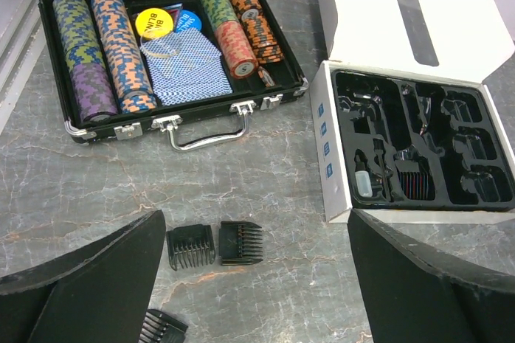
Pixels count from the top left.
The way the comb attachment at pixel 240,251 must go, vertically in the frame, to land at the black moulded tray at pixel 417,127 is up.
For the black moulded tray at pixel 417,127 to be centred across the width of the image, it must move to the left.
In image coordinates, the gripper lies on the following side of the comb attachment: right.
